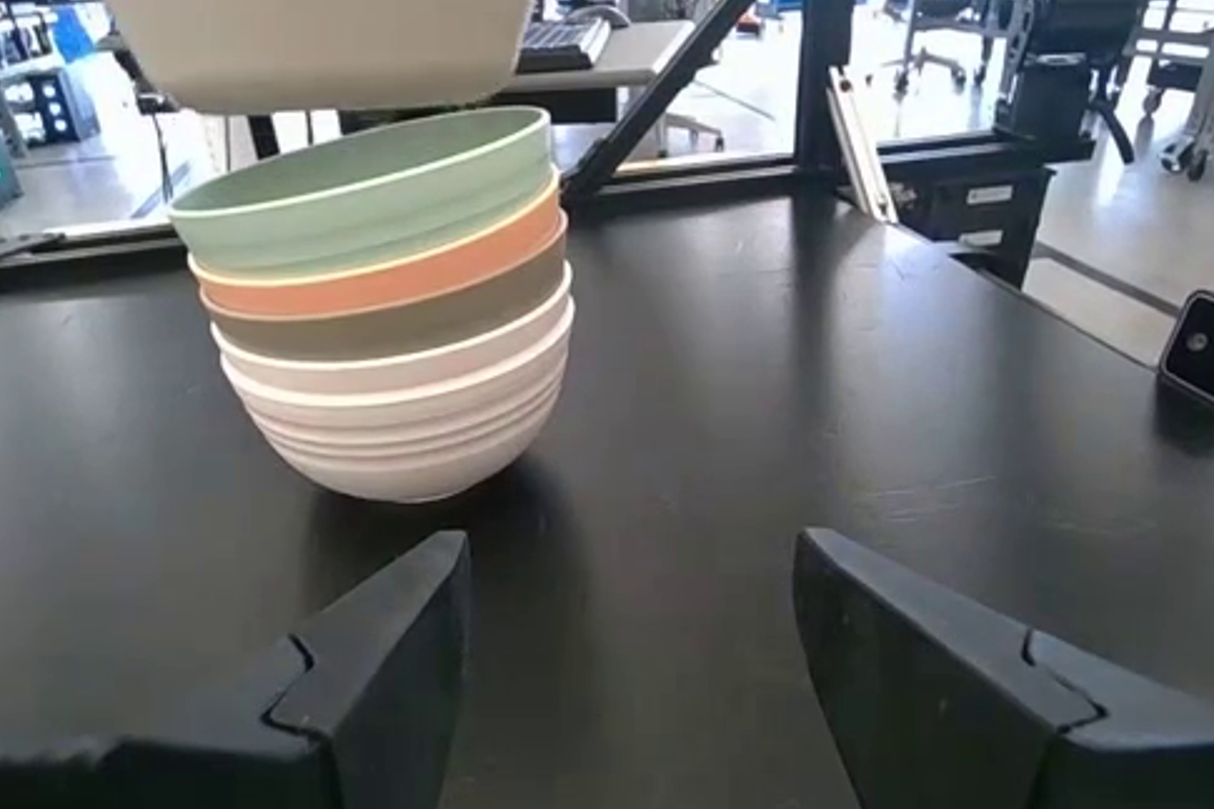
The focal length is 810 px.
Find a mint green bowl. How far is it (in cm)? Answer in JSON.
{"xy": [386, 194], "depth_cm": 26.5}
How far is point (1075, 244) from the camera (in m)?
2.920
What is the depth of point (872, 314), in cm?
51.2
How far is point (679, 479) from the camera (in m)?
0.375
